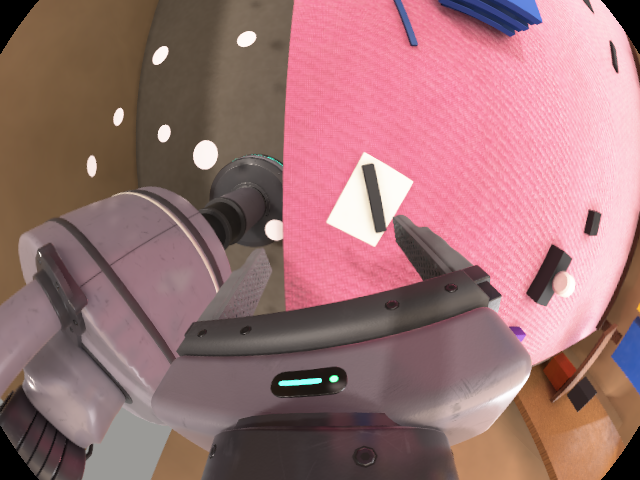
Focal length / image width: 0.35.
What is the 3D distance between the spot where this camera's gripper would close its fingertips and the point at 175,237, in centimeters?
21.7

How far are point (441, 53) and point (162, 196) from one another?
579 mm

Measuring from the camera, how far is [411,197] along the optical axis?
0.399m

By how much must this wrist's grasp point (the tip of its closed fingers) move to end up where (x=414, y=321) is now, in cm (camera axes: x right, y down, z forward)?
(1.8, 1.8, -13.0)

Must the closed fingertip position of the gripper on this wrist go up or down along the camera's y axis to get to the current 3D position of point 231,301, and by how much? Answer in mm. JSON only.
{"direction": "down", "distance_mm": 31}

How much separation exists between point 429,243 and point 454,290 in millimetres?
58

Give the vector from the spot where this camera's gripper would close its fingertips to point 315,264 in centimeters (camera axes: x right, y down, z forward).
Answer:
(-1.7, 4.6, 27.2)

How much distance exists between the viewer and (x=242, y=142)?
3.509ft

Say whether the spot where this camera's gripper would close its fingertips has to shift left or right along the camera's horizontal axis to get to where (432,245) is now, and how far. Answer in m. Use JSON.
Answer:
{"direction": "right", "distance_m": 0.053}

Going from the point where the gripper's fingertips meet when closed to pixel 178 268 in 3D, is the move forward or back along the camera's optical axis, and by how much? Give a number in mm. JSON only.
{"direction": "forward", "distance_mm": 55}

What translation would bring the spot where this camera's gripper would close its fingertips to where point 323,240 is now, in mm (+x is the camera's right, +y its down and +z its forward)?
(-1, -3, 252)

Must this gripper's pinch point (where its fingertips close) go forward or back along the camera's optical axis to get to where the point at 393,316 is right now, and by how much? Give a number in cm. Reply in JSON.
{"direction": "back", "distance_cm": 12.5}

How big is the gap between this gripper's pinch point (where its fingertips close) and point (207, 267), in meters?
0.211

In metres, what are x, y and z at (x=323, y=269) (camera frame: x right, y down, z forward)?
(0.007, 0.061, 0.461)

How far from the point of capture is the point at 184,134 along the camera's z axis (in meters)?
1.045

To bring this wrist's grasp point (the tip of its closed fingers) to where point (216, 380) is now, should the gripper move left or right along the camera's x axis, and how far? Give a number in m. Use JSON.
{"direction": "left", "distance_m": 0.038}

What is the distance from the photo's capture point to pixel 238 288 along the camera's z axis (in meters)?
0.130

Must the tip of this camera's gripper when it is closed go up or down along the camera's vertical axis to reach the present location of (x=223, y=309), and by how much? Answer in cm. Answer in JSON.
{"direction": "down", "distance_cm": 3.3}

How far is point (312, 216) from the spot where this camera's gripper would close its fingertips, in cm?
24.1

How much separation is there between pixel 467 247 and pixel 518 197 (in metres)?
0.193
